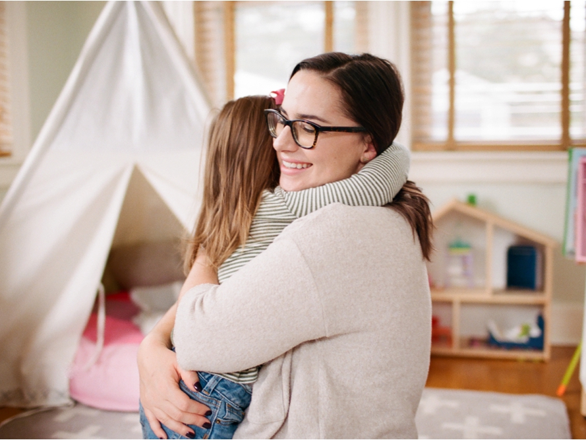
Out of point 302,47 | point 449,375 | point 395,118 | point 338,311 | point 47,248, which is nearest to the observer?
point 338,311

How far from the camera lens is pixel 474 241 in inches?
113

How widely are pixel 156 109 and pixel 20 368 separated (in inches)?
43.0

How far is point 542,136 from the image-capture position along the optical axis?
2.80 metres

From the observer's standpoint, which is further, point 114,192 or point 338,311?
point 114,192

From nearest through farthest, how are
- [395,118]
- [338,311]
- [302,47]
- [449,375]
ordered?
[338,311] → [395,118] → [449,375] → [302,47]

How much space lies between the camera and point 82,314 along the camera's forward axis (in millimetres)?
2085

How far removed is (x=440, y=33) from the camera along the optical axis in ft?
9.29

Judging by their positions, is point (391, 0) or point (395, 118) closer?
point (395, 118)

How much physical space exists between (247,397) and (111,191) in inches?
53.6

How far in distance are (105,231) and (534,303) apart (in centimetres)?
198

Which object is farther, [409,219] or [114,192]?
[114,192]

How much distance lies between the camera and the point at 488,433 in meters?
1.93

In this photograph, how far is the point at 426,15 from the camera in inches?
112

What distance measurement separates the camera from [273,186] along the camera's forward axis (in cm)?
112

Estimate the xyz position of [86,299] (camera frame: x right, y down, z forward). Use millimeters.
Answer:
(-767, 293, 2073)

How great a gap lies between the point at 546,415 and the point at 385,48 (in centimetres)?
187

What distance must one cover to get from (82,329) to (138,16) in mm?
1162

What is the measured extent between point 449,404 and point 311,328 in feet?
5.18

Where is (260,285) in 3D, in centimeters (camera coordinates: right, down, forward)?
(-5, 10, 81)

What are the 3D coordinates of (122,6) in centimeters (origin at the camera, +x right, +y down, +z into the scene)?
(-56, -71, 186)

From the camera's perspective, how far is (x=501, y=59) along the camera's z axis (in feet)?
9.11

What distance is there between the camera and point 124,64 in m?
1.99
